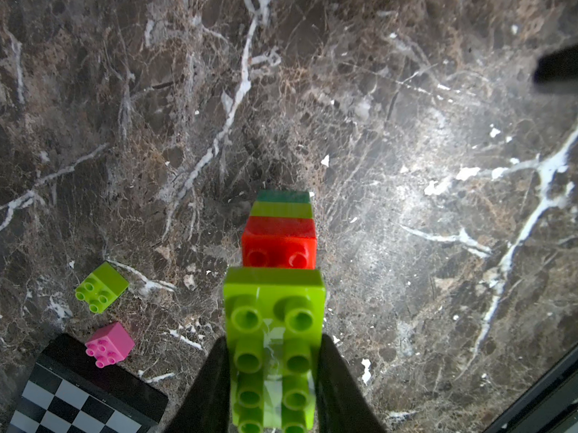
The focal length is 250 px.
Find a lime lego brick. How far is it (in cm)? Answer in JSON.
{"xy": [103, 285], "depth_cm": 22.6}
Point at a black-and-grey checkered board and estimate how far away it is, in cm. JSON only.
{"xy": [55, 407], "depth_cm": 28.0}
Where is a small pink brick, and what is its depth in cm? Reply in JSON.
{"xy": [111, 343], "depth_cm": 24.9}
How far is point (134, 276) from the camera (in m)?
0.243
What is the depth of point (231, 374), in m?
0.085
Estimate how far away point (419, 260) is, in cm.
20.2
